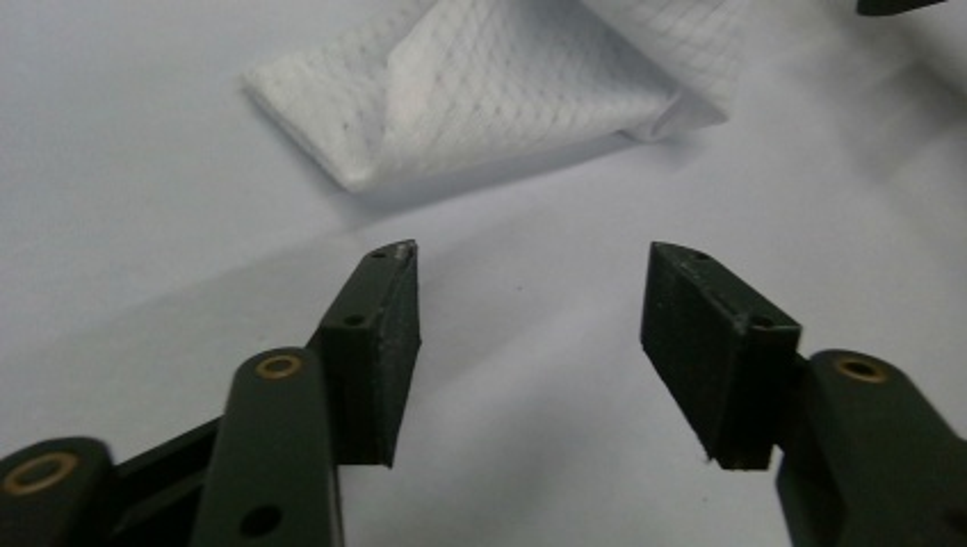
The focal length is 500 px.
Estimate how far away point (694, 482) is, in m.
0.133
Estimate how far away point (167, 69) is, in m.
0.122
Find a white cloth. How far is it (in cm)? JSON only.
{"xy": [468, 83], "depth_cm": 13.0}
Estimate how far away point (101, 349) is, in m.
0.097
